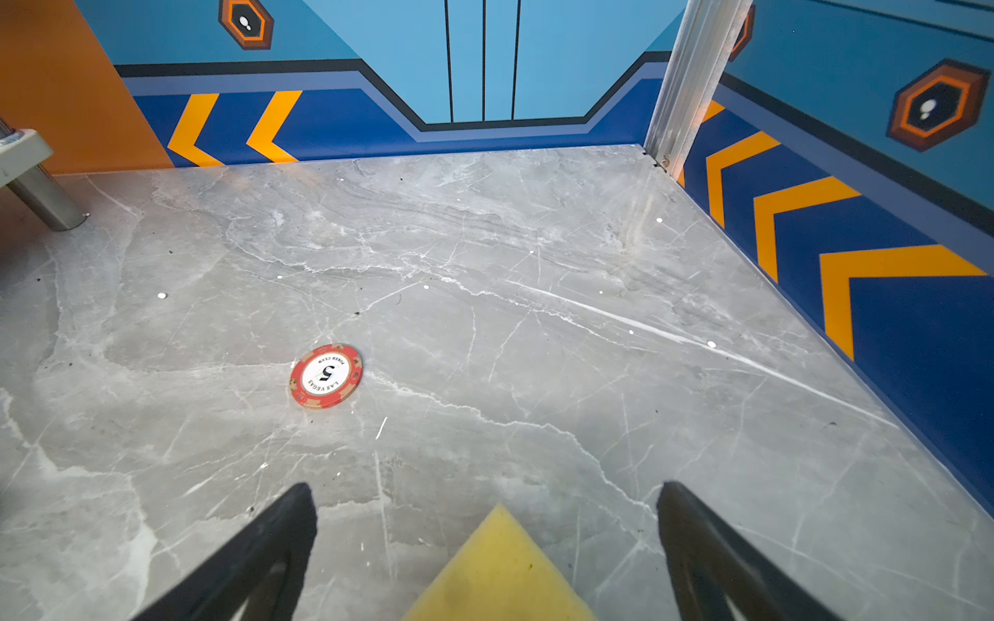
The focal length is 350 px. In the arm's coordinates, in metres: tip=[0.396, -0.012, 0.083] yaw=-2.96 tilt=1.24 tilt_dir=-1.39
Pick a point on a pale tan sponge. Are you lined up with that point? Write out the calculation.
Pale tan sponge: pixel (500, 570)
Spot straight below the gripper: (481, 546)
Gap right in the picture: about 0.007 m
Gap up in the picture: about -0.006 m
Picture right, in the arm's axes = (cos(yaw), sin(yaw)) = (cos(-2.96), sin(-2.96)) = (-0.984, -0.181)
Picture up, in the arm's axes = (-sin(yaw), cos(yaw)) = (0.181, -0.984)
Move = gap right * picture right + gap up * picture up = 0.007 * (-0.984, -0.181) + (-0.006) * (0.181, -0.984) = (-0.008, 0.005) m
Target = tip + move = (0.396, -0.012) + (-0.008, 0.005) = (0.388, -0.007) m
Length of the move = sqrt((-0.008)^2 + 0.005^2) = 0.009 m
Lined up (within 0.02 m)? 0.009 < 0.02, so yes
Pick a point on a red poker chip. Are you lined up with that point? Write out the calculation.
Red poker chip: pixel (327, 376)
Spot straight below the gripper: (481, 546)
Gap right in the picture: about -0.089 m
Gap up in the picture: about 0.084 m
Picture right, in the arm's axes = (cos(yaw), sin(yaw)) = (cos(-2.96), sin(-2.96)) = (-0.984, -0.181)
Picture up, in the arm's axes = (-sin(yaw), cos(yaw)) = (0.181, -0.984)
Move = gap right * picture right + gap up * picture up = -0.089 * (-0.984, -0.181) + 0.084 * (0.181, -0.984) = (0.103, -0.067) m
Target = tip + move = (0.396, -0.012) + (0.103, -0.067) = (0.499, -0.079) m
Length of the move = sqrt(0.103^2 + (-0.067)^2) = 0.123 m
Lined up (within 0.02 m)? 0.123 >= 0.02, so no
